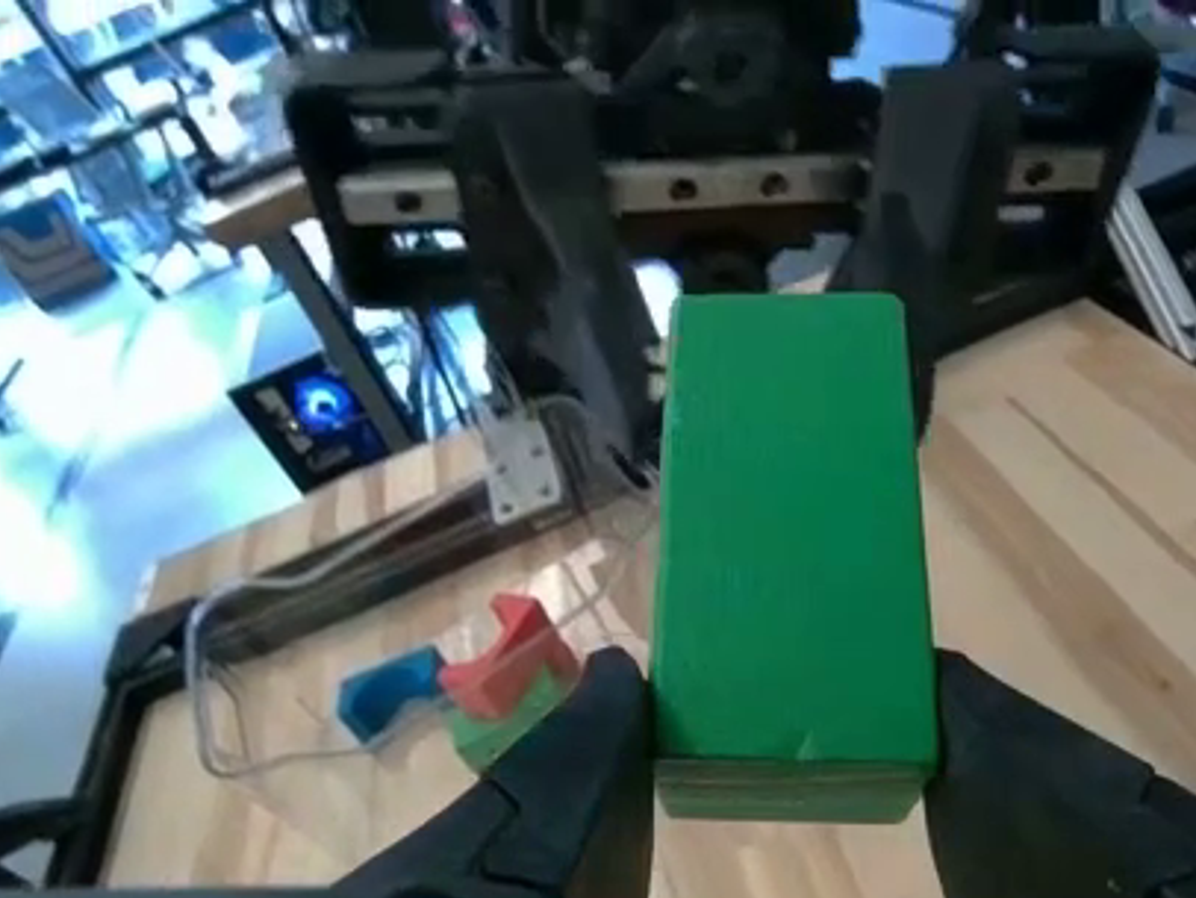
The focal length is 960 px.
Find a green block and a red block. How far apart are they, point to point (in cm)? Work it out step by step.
Green block: pixel (790, 646), depth ≈ 10.0 cm
Red block: pixel (484, 681), depth ≈ 48.3 cm
Difference across the image ≈ 13.1 cm
Depth difference = 48.3 − 10.0 = 38.3 cm
Straight-line distance = √(difference across the image² + depth difference²) = √(13.1² + 38.3²) = 40.5 cm
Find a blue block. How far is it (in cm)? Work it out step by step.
Pixel: (399, 681)
Edge pixels: (344, 720), (440, 658)
Span in the image = √((440 − 344)² + (720 − 658)²) = 114 px
Real span ≈ 6.4 cm
Distance from the camera = focal length × real span ÷ span in the image = 960 × 6.4 ÷ 114 = 53.9 cm
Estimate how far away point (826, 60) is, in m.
0.210
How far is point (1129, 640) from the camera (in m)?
0.451
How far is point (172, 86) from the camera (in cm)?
369.6
